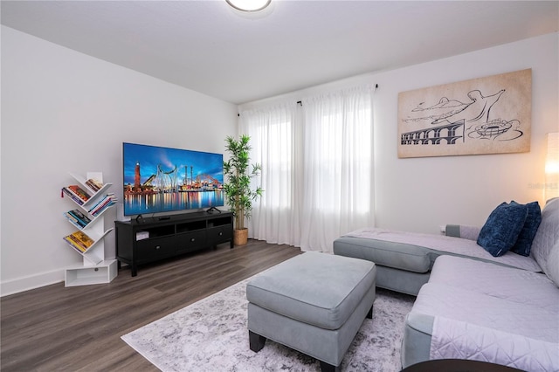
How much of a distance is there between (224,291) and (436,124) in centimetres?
314

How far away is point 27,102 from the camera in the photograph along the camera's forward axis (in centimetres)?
251

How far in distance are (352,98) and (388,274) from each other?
2.52 metres

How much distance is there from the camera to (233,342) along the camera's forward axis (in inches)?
64.3

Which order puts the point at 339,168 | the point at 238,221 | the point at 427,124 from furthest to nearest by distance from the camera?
the point at 238,221
the point at 339,168
the point at 427,124

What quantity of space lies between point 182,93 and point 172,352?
11.9ft

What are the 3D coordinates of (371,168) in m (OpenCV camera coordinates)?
(1.29, -0.25, 3.44)

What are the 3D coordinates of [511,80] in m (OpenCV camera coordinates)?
(2.51, -1.14, 2.65)

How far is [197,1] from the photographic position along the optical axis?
2.05m

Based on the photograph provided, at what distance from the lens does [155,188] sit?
10.8 ft

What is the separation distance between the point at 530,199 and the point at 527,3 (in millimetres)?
1859

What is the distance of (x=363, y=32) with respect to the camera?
2.50 meters

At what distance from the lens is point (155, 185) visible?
3297 millimetres

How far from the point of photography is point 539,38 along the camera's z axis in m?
2.56

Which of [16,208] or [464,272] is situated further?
[16,208]

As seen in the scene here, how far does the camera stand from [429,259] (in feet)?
6.71

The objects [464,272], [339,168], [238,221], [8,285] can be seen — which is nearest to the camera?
[464,272]

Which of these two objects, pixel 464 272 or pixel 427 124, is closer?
pixel 464 272

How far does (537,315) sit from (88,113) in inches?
163

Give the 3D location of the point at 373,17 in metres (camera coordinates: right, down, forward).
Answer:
(0.87, -1.55, 2.27)

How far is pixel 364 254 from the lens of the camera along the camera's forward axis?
7.50ft

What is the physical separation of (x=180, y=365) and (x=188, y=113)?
141 inches

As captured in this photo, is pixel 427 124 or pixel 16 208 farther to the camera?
pixel 427 124
